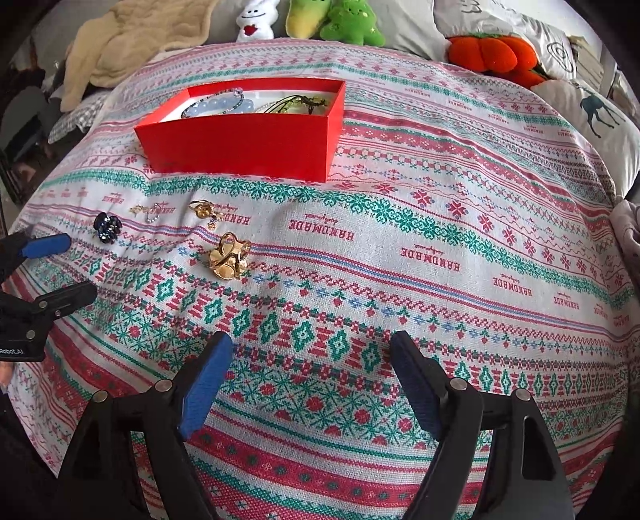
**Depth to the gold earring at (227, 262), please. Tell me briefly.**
13.8 cm.

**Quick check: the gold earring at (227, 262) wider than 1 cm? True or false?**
true

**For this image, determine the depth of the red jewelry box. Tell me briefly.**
16.3 cm, roughly.

